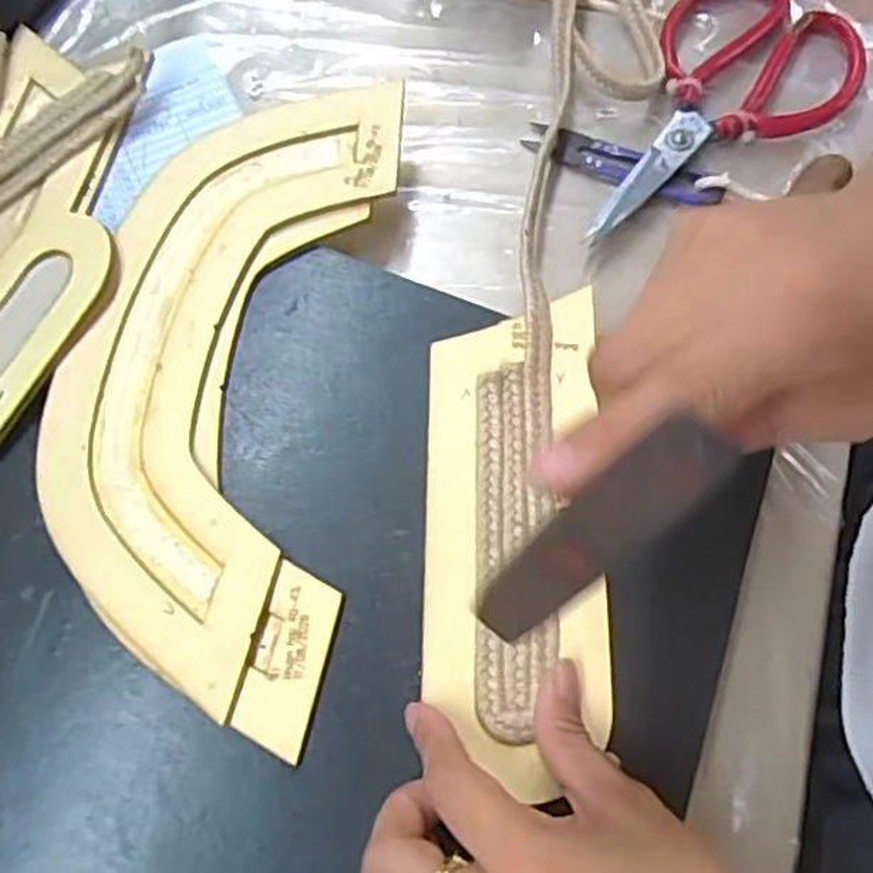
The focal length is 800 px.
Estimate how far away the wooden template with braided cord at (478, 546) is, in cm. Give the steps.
Endpoints: (519, 316), (519, 800)
Actual size: about 19.0 cm
Apparent size = 800 - 316 = 484 px
Distance from the camera = focal length * actual size / apparent size = 800 * 19.0 / 484 = 31.4 cm
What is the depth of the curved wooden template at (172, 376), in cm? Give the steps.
Endpoints: (376, 85), (287, 761)
Actual size: about 28.5 cm
Apparent size = sqrt((376 - 287)^2 + (761 - 85)^2) = 682 px
Distance from the camera = focal length * actual size / apparent size = 800 * 28.5 / 682 = 33.4 cm
